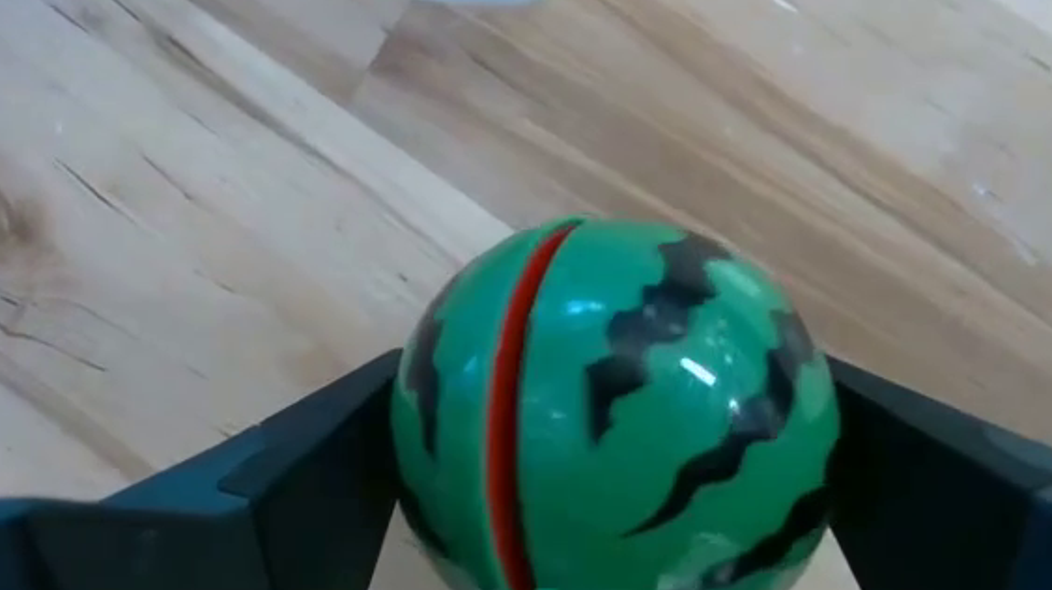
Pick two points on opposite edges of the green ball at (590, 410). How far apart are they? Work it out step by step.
Real span ≈ 5.8 cm
Edges: (393, 410), (836, 410)
Span in the image = 836 - 393 = 443 px
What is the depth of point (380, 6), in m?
0.12
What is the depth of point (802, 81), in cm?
11.8
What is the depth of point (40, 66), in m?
0.13
